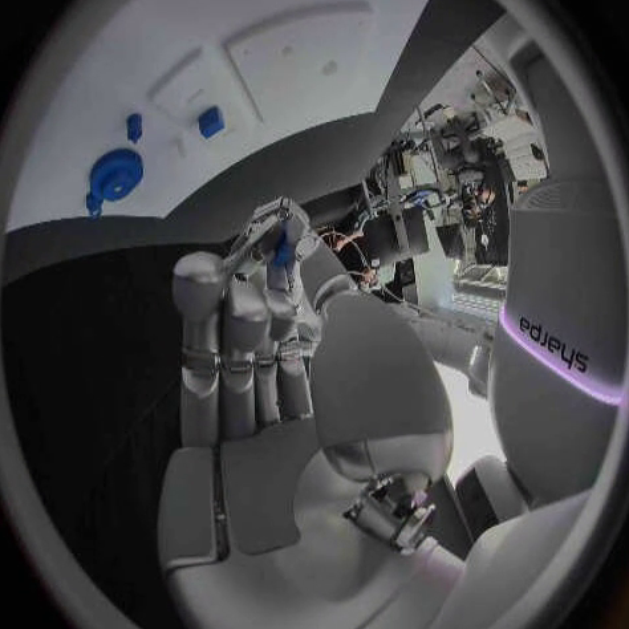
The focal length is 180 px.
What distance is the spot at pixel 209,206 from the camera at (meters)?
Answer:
roughly 0.315 metres
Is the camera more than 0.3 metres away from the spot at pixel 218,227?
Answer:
yes
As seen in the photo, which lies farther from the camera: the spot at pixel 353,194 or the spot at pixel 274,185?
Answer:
the spot at pixel 353,194
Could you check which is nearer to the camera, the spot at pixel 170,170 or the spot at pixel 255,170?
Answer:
the spot at pixel 170,170
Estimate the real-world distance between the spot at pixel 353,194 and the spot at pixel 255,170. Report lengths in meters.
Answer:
roughly 1.170 metres
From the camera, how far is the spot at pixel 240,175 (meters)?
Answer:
roughly 0.266 metres
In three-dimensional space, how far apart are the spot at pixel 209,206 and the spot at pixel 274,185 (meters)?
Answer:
roughly 0.153 metres
